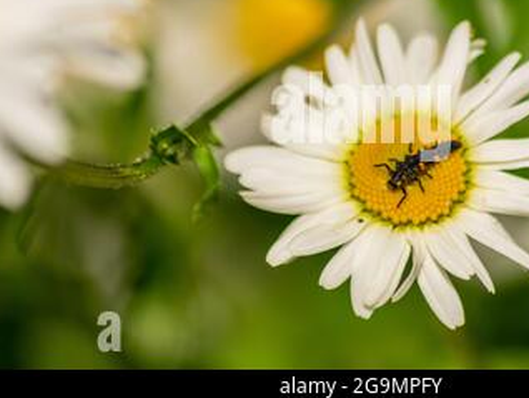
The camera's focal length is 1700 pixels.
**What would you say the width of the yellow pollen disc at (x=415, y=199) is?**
1.5 cm

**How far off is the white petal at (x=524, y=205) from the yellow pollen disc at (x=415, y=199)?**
1.6 cm

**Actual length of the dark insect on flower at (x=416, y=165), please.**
1.1 cm

